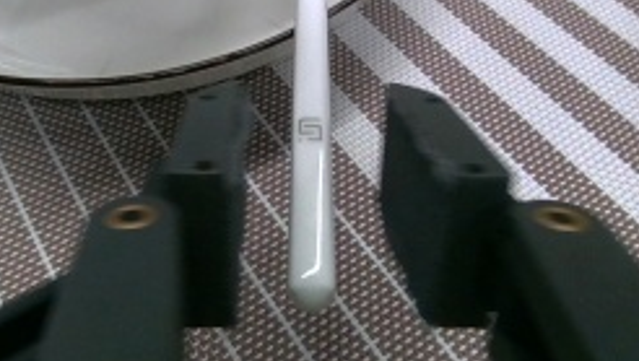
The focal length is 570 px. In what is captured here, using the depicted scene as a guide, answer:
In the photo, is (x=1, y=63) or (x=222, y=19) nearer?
(x=1, y=63)

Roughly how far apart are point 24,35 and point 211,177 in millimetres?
112

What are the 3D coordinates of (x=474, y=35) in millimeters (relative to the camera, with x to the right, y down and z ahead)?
(45, -43, 166)

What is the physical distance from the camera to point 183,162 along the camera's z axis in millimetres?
79

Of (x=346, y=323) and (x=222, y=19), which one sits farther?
(x=222, y=19)

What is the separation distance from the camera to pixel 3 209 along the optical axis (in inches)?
5.28

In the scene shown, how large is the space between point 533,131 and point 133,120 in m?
0.106

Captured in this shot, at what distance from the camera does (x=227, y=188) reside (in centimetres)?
7.7

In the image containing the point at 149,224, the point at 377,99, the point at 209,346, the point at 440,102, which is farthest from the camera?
the point at 377,99

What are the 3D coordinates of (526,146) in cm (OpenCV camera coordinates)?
(5.3, -0.9, 14.9)

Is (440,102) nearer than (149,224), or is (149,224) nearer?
(149,224)

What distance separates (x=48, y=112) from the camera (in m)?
0.148

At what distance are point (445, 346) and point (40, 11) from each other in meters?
0.142

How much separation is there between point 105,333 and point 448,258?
0.047 metres

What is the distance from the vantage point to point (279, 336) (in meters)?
0.124

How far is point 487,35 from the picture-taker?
16.7cm

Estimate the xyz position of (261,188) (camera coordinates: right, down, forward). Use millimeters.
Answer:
(-15, 2, 140)

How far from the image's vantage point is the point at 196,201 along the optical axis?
0.077m

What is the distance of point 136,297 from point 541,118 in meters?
0.125

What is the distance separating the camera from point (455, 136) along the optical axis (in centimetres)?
8.9

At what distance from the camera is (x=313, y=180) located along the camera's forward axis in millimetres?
86

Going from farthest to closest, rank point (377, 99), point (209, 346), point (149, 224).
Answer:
point (377, 99) > point (209, 346) > point (149, 224)
